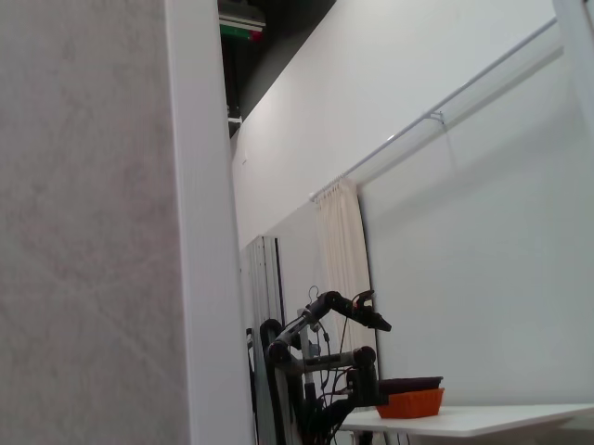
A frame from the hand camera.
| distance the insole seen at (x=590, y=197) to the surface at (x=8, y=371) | Not in the image. |
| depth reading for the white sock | White sock not visible. |
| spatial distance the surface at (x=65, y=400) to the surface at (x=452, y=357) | 2.66 meters. |
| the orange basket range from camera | 2.35 meters. |
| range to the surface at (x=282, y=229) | 4.92 meters. |
